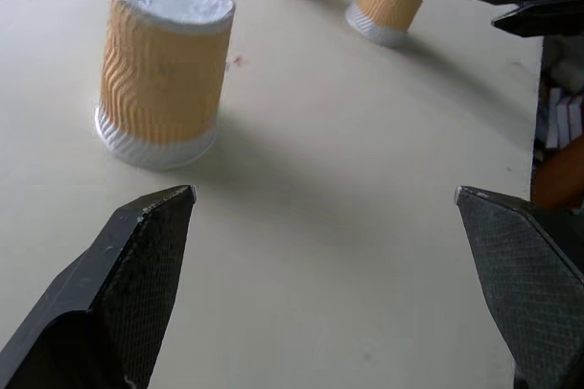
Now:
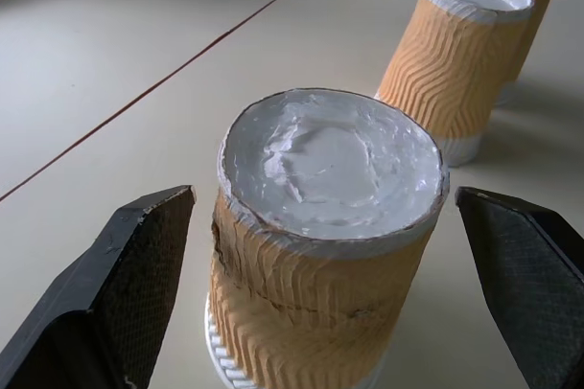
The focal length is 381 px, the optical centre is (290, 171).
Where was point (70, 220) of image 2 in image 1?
[37, 38]
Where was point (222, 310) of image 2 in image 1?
[114, 80]
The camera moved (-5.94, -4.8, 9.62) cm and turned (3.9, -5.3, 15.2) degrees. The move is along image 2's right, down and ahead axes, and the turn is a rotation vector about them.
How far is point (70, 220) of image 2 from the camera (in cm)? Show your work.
In image 1: (37, 38)
Lens distortion: small
Corrected for the turn = (37, 38) rotated by (-3.9, 5.3, -15.2) degrees = (68, 134)
Disparity in y = 134 − 220 = -86 px
Pixels from centre = 134 − 171 = -37 px
Depth = (focal length × move down − pixels from centre × move ahead) / disparity = (381 × (-4.8) − (-37) × 9.62) / (-86) = (-1828.8 − (-355.94)) / (-86) = -1472.86 / (-86) = 17.1 cm
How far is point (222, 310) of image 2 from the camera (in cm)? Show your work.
In image 1: (114, 80)
Lens distortion: small
Corrected for the turn = (114, 80) rotated by (-3.9, 5.3, -15.2) degrees = (143, 152)
Disparity in y = 152 − 310 = -158 px
Pixels from centre = 152 − 171 = -19 px
Depth = (focal length × move down − pixels from centre × move ahead) / disparity = (381 × (-4.8) − (-19) × 9.62) / (-158) = (-1828.8 − (-182.78)) / (-158) = -1646.02 / (-158) = 10.4 cm
